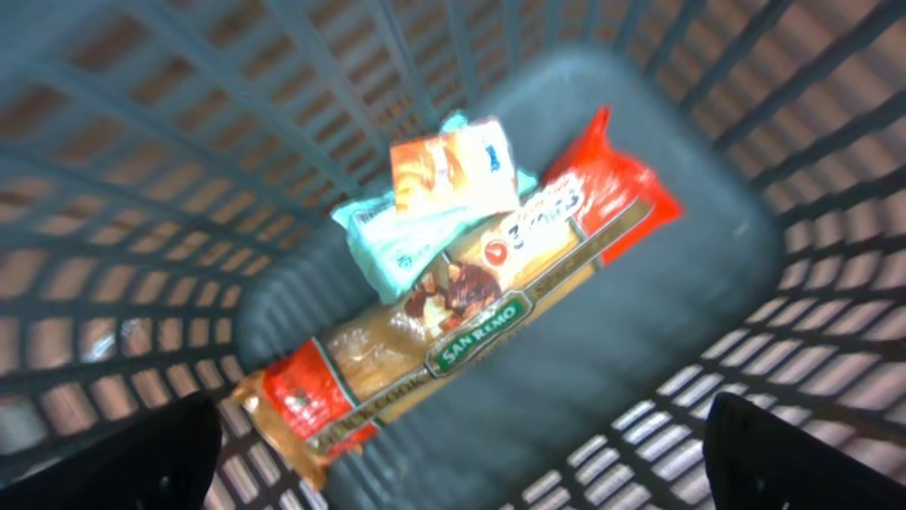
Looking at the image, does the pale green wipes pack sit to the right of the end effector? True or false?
False.
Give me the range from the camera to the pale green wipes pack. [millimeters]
310 millimeters.
